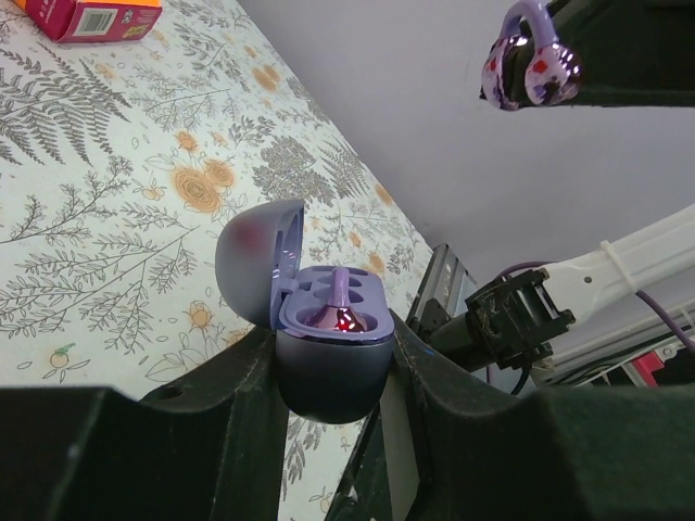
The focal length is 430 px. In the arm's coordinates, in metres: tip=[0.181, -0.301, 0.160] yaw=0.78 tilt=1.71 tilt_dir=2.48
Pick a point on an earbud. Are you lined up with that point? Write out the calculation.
Earbud: pixel (554, 71)
Going straight down, the gripper lands at: (138, 452)
Offset right in the image ≈ -0.018 m (as if seen from straight overhead; perspective puts the point's pixel right of the landing spot)
Offset up in the image ≈ 0.006 m
Image right, in the arm's axes = (cos(yaw), sin(yaw)) = (cos(0.78), sin(0.78)) = (0.711, 0.703)
Image up, in the arm's axes = (-sin(yaw), cos(yaw)) = (-0.703, 0.711)
Move = offset right × image right + offset up × image up = -0.018 × (0.711, 0.703) + 0.006 × (-0.703, 0.711) = (-0.017, -0.008) m
Goal = tip + move = (0.181, -0.301) + (-0.017, -0.008) = (0.164, -0.309) m
Length of the move = √((-0.017)² + (-0.008)²) = 0.019 m
Lined up (within 0.02 m)? 0.019 < 0.02, so yes
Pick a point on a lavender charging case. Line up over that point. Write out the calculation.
Lavender charging case: pixel (331, 371)
Going straight down, the gripper lands at: (138, 452)
Offset right in the image ≈ -0.024 m (as if seen from straight overhead; perspective puts the point's pixel right of the landing spot)
Offset up in the image ≈ -0.049 m (as if seen from straight overhead; perspective puts the point's pixel above the landing spot)
Image right, in the arm's axes = (cos(yaw), sin(yaw)) = (cos(0.78), sin(0.78)) = (0.711, 0.703)
Image up, in the arm's axes = (-sin(yaw), cos(yaw)) = (-0.703, 0.711)
Move = offset right × image right + offset up × image up = -0.024 × (0.711, 0.703) + (-0.049) × (-0.703, 0.711) = (0.017, -0.052) m
Goal = tip + move = (0.181, -0.301) + (0.017, -0.052) = (0.198, -0.353) m
Length of the move = √(0.017² + (-0.052)²) = 0.055 m
Already lined up (within 0.02 m)? 0.055 ≥ 0.02, so no
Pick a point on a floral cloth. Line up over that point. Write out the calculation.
Floral cloth: pixel (138, 143)
Going straight down, the gripper lands at: (138, 452)
Offset right in the image ≈ -0.090 m
Offset up in the image ≈ 0.209 m
Image right, in the arm's axes = (cos(yaw), sin(yaw)) = (cos(0.78), sin(0.78)) = (0.711, 0.703)
Image up, in the arm's axes = (-sin(yaw), cos(yaw)) = (-0.703, 0.711)
Move = offset right × image right + offset up × image up = -0.090 × (0.711, 0.703) + 0.209 × (-0.703, 0.711) = (-0.211, 0.085) m
Goal = tip + move = (0.181, -0.301) + (-0.211, 0.085) = (-0.030, -0.216) m
Length of the move = √((-0.211)² + 0.085²) = 0.227 m
Already lined up (within 0.02 m)? 0.227 ≥ 0.02, so no
